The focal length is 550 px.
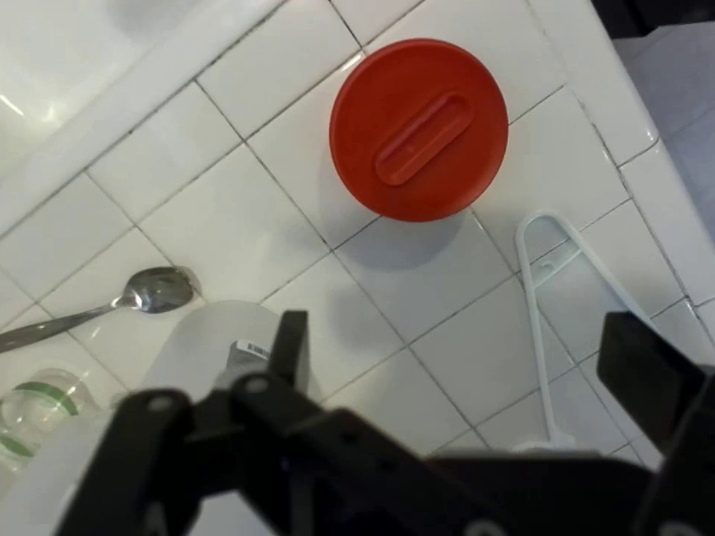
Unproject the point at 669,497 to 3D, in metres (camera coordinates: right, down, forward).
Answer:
(0.043, 0.031, 0.075)

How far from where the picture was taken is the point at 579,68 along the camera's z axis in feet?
1.36

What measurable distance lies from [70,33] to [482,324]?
485mm

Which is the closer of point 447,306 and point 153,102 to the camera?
point 153,102

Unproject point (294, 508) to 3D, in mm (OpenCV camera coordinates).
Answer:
(-11, 44, 99)

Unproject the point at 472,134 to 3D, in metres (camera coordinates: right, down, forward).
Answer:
(0.076, -0.089, 0.364)

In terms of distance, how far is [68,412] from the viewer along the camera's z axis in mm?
478

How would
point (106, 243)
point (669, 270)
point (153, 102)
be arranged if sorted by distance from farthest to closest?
point (669, 270) > point (106, 243) > point (153, 102)

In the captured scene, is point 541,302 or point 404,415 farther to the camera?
point 404,415

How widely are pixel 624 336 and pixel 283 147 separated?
328 millimetres

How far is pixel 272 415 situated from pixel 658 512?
0.07 metres

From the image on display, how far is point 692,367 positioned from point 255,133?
1.171 feet

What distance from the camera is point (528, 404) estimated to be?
52.1cm

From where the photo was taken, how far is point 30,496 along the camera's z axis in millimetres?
298

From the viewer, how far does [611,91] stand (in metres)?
0.42

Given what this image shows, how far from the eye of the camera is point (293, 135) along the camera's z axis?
423 mm

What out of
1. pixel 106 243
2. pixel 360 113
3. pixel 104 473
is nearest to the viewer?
pixel 104 473

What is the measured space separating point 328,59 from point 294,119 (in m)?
0.05

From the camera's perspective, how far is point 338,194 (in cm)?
44.1

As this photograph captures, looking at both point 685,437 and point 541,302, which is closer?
point 685,437

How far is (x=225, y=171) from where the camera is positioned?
43.1cm

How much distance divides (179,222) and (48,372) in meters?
0.19

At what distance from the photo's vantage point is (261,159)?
1.407ft
